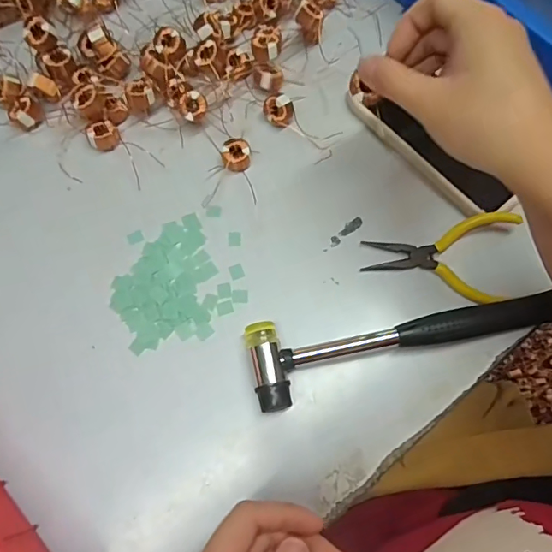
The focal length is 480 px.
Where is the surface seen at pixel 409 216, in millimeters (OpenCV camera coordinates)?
(108, -48, 386)

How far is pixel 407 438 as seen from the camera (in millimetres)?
331

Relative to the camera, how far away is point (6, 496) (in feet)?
1.010

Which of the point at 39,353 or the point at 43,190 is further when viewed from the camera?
the point at 43,190

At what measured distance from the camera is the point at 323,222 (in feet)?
1.268

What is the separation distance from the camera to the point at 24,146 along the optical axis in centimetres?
39.5

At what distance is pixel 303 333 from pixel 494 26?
22.3 centimetres

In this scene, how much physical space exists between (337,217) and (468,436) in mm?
237

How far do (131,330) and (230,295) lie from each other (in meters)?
0.077

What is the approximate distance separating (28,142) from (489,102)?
0.346m

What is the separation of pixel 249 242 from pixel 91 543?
0.229 meters

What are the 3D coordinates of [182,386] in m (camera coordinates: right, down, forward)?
(-0.066, 0.079, 0.343)

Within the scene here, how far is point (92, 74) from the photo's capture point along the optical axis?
39.9cm

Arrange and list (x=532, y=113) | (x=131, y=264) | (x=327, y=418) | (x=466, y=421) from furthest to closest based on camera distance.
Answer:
(x=466, y=421)
(x=131, y=264)
(x=327, y=418)
(x=532, y=113)

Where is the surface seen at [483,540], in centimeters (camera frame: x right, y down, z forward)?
(9.7, 12.3, 22.2)

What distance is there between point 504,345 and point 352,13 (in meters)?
0.324

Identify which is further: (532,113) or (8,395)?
(8,395)

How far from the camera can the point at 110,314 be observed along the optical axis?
35.8 centimetres

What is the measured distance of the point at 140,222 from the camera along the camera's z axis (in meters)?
0.380

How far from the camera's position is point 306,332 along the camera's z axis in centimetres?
35.6

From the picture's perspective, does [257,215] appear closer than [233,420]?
No

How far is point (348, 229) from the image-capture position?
0.383 m

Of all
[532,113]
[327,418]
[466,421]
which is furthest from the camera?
[466,421]
